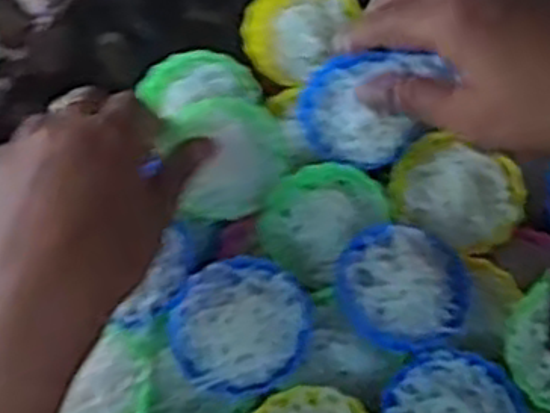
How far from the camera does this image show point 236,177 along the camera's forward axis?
474 millimetres

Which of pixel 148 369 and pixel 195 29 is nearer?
pixel 148 369

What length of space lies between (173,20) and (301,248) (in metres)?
0.17

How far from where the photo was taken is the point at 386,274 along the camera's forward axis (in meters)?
0.43

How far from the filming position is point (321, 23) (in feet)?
1.72

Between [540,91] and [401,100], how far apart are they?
0.07m

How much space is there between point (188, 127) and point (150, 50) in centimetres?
9.8

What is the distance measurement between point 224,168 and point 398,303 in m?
0.11

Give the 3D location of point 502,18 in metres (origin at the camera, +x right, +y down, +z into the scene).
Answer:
(0.089, -0.074, 0.382)

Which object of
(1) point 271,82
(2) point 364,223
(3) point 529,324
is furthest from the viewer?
(1) point 271,82

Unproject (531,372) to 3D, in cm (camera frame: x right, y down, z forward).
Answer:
(10.9, 7.1, 41.4)

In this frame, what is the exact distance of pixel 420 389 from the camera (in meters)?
0.42

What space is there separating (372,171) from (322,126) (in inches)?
1.35

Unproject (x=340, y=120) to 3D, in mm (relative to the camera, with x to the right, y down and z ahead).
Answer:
(32, -43, 487)

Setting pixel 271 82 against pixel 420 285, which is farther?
pixel 271 82

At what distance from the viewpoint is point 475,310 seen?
0.45 metres

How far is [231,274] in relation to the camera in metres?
0.45

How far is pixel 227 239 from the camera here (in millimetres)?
501

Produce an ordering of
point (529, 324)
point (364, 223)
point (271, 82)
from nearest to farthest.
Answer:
point (529, 324) < point (364, 223) < point (271, 82)

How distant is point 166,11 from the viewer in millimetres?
569

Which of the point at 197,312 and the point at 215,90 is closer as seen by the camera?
the point at 197,312

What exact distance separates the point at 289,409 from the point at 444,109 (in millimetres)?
143

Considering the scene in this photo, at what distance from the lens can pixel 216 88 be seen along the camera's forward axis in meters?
0.52
